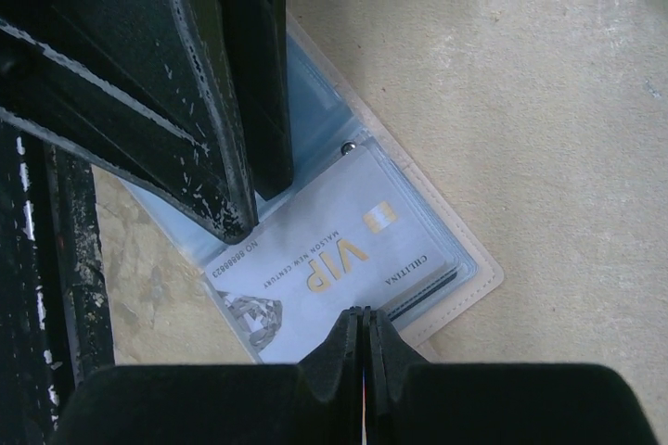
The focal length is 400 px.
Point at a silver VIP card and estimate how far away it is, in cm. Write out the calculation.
Pixel: (341, 252)
Opposite edges: (237, 329), (409, 205)
Size in the image = √((409 - 237)² + (329 - 205)²) = 212 px
Physical size ≈ 8.8 cm
Distance from the camera = focal length × physical size / size in the image = 400 × 8.8 / 212 = 16.6 cm
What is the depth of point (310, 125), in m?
0.160
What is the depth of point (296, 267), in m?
0.160
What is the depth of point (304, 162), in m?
0.162
